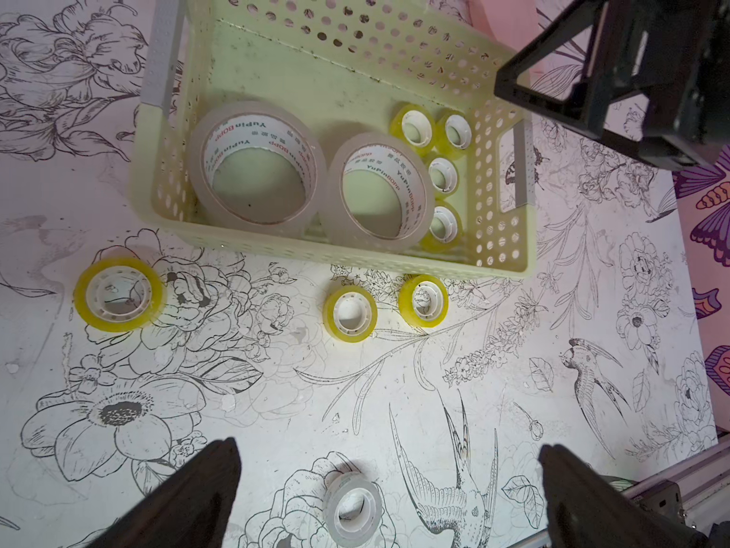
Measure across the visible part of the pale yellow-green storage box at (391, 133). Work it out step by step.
Physical span ≈ 29.2 cm
Endpoints: (140, 104), (527, 150)
Span in pixels = √((527 - 140)² + (150 - 104)²) = 390 px
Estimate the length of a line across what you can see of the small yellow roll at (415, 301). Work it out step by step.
Physical span ≈ 5.1 cm
Endpoints: (398, 301), (448, 301)
Span in pixels = 448 - 398 = 50 px
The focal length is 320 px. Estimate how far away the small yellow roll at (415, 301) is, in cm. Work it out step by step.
Depth = focal length × physical span / span in pixels = 320 × 5.1 / 50 = 32.6 cm
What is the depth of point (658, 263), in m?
0.511
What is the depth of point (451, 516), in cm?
31.0
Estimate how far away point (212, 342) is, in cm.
24.8
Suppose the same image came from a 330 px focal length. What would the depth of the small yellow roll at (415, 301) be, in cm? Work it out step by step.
Depth = focal length × physical span / span in pixels = 330 × 5.1 / 50 = 33.7 cm
